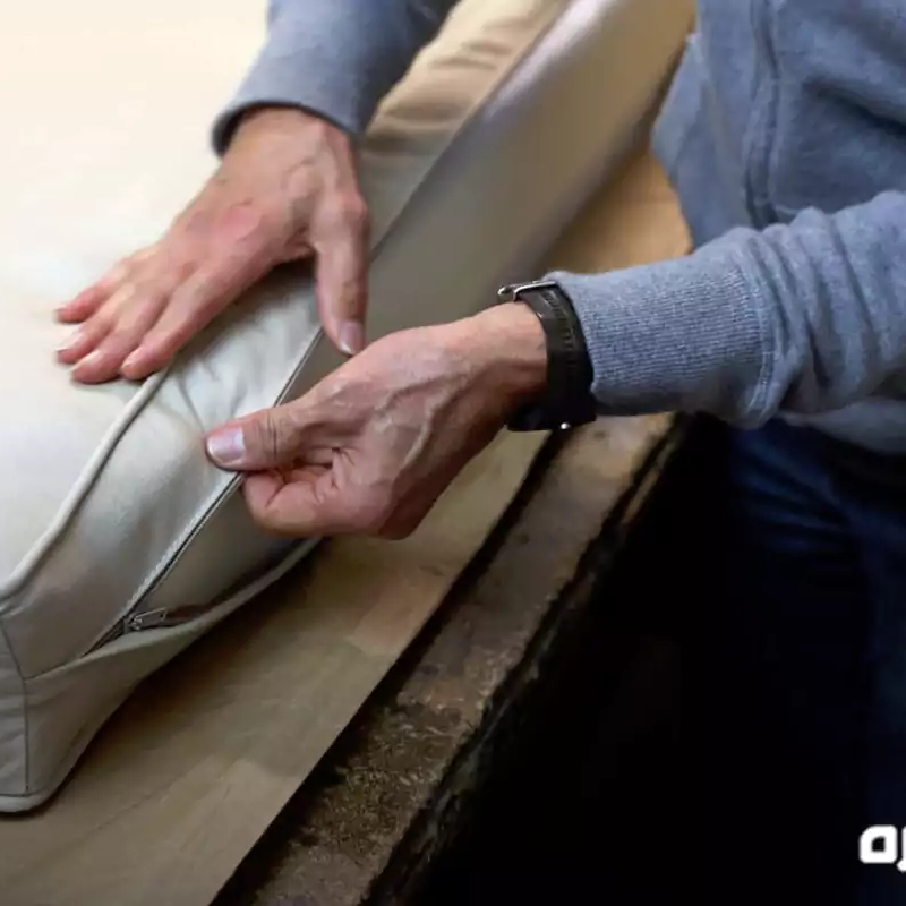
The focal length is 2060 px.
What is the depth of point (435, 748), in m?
0.95
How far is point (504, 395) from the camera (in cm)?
89.6
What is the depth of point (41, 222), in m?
0.99
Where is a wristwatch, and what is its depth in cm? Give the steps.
Pixel: (561, 360)
Edges: (545, 280), (564, 429)
Size in the image = √((564 − 545)² + (429 − 280)²) = 150 px
Real size ≈ 6.5 cm
Distance = focal length × real size ÷ size in the image = 2060 × 6.5 ÷ 150 = 89.3 cm
